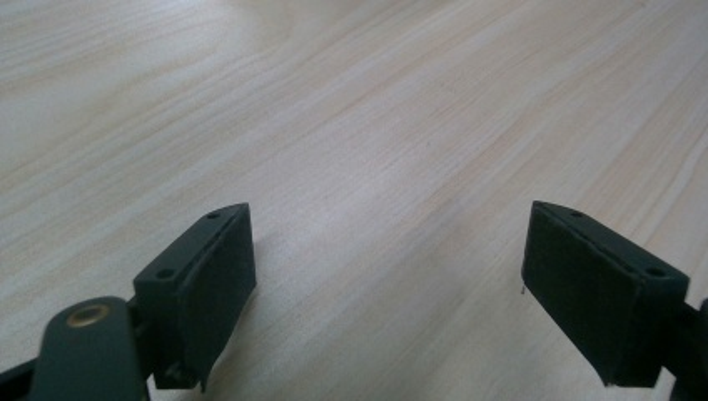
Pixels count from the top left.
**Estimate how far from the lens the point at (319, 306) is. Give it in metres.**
0.109 m.

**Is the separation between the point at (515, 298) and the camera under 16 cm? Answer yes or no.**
Yes.

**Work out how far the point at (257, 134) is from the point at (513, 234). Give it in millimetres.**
99 mm.

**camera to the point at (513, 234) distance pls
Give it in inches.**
5.1 in.

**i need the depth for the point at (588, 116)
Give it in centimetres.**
16.1 cm.

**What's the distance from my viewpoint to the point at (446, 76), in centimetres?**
15.6 cm.

